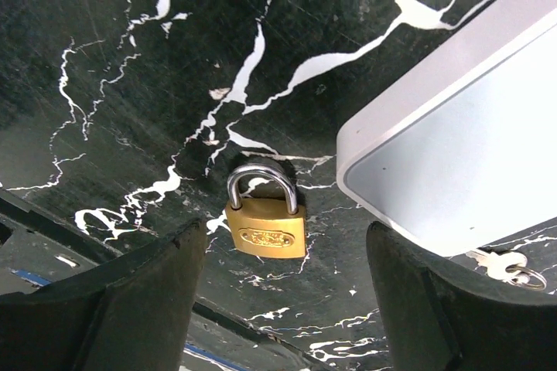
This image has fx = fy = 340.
If one person said the key near (494, 262) is left of the steel shackle and another said the steel shackle is left of the key near (494, 262), which claim would be right, the first claim or the second claim?
=> The second claim.
Suppose the brass padlock and the key near (494, 262) switched positions. On which side of the key near (494, 262) would the brass padlock then be, right or left?
=> Right.
If pixel rows were numbered from the bottom of the photo upward, which of the key near (494, 262) or the steel shackle would sit on a lower-numbered row?
=> The key.
Scanning this photo from bottom to top, which of the key near (494, 262) or the steel shackle do you reach last?
=> The steel shackle.
